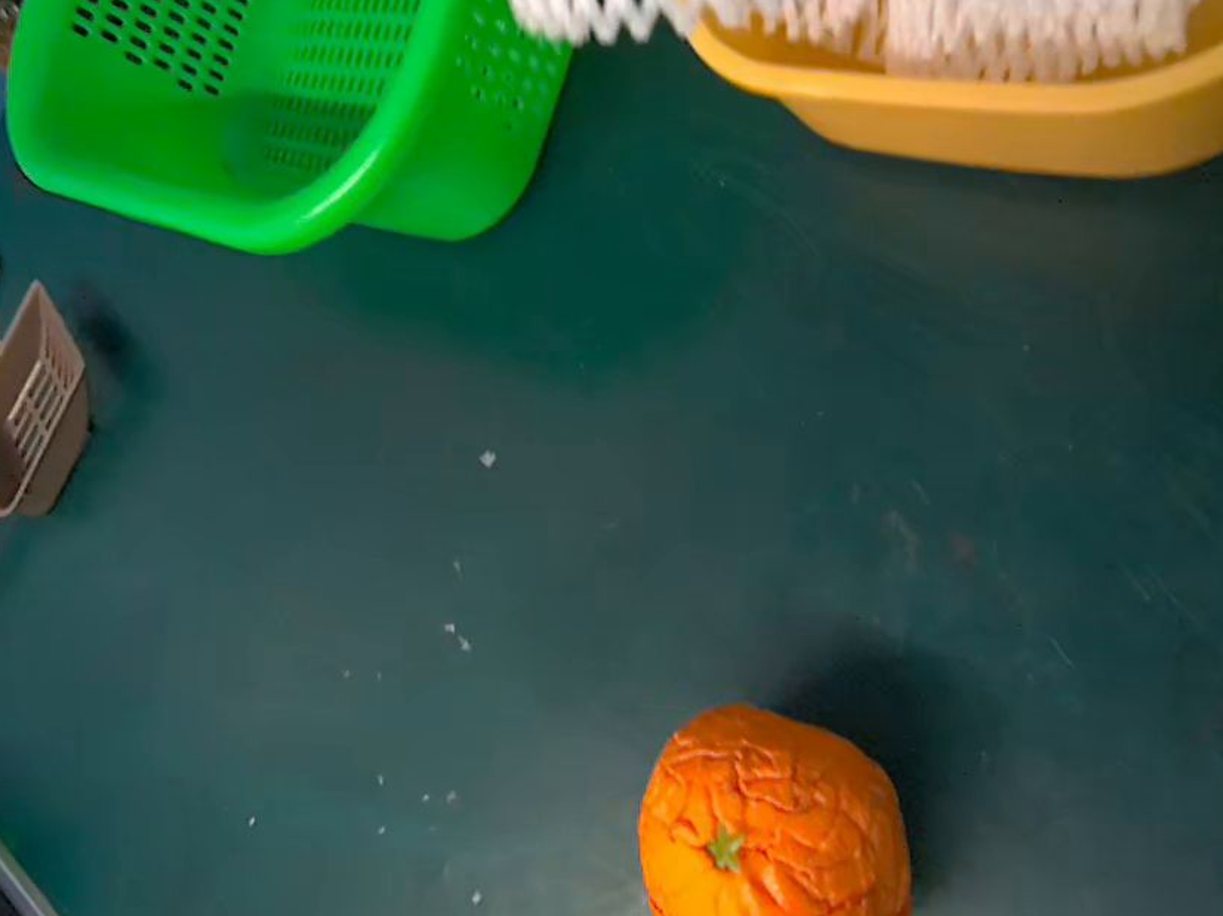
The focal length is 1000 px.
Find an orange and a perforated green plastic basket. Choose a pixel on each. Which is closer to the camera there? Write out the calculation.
Orange: pixel (770, 820), depth ≈ 22.0 cm
Perforated green plastic basket: pixel (276, 74), depth ≈ 47.4 cm
Depths: 22.0 < 47.4
Answer: orange
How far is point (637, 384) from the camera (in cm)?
34.0
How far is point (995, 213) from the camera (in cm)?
28.2
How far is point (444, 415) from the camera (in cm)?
38.8
